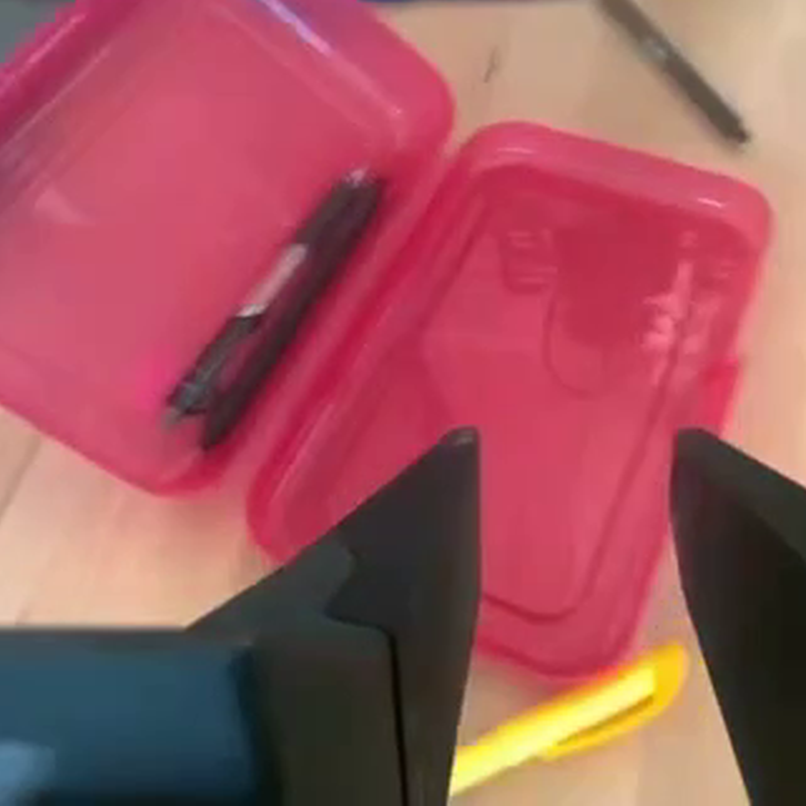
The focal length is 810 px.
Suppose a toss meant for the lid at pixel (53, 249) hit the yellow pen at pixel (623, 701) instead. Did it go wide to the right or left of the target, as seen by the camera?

Right.

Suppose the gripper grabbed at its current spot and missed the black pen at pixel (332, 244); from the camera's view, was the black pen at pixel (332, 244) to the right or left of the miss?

Left.

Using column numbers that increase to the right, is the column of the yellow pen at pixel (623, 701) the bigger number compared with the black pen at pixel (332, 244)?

Yes.

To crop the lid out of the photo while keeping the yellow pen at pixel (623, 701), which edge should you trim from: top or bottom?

Top.

